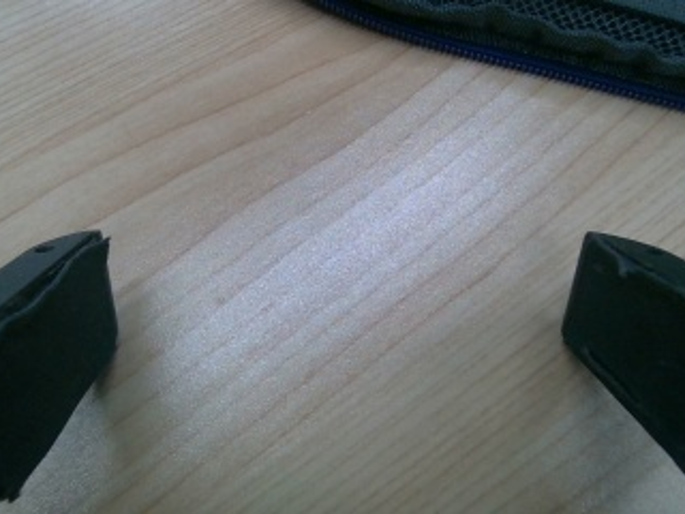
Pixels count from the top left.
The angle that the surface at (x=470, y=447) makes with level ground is 0 deg.
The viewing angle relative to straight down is 22 deg.
